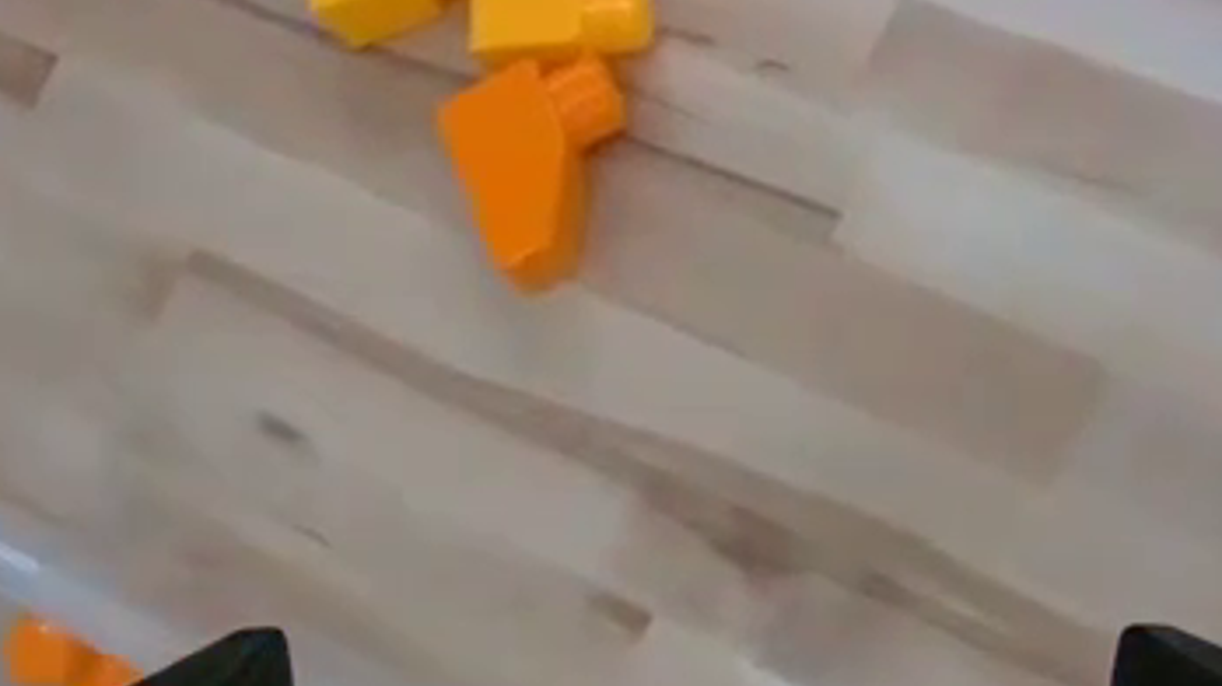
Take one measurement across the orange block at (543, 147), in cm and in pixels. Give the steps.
Physical size ≈ 5.9 cm
Endpoints: (513, 69), (580, 242)
Size in pixels = √((580 − 513)² + (242 − 69)²) = 186 px
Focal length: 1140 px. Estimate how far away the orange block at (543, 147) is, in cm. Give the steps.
Depth = focal length × physical size ÷ size in pixels = 1140 × 5.9 ÷ 186 = 36.2 cm
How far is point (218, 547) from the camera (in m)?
0.417
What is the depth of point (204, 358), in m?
0.426
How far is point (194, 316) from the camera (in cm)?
42.9
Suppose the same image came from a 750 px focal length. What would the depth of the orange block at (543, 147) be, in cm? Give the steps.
Depth = focal length × physical size ÷ size in pixels = 750 × 5.9 ÷ 186 = 23.8 cm
